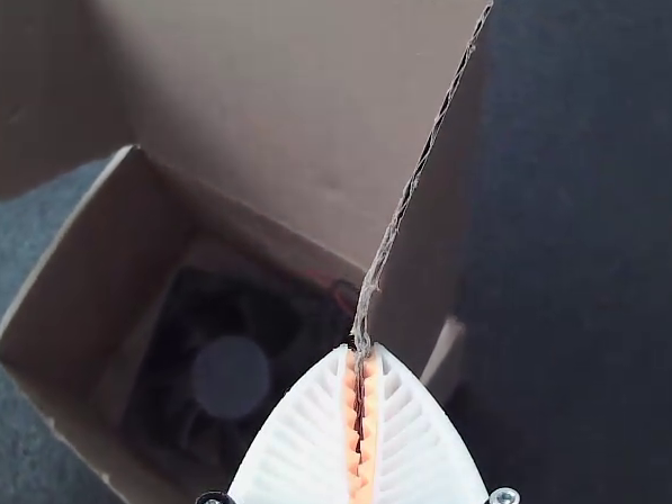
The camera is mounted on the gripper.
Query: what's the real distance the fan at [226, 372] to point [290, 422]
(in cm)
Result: 18.6 centimetres
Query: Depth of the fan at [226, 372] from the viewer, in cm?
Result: 30.3 centimetres
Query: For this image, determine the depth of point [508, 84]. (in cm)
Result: 35.5 centimetres
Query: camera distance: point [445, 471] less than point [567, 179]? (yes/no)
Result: yes
